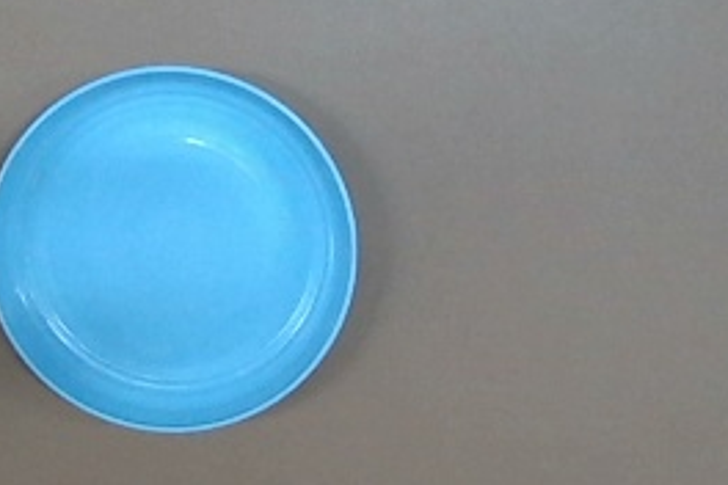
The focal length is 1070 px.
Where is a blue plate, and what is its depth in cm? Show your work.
Location: (169, 235)
Edges: (169, 67), (169, 431)
Span in pixels = 431 − 67 = 364 px
Actual span ≈ 19.7 cm
Distance = focal length × actual span / span in pixels = 1070 × 19.7 / 364 = 57.9 cm
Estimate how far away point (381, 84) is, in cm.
57.1
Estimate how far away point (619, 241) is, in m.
0.579
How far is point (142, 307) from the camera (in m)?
0.585
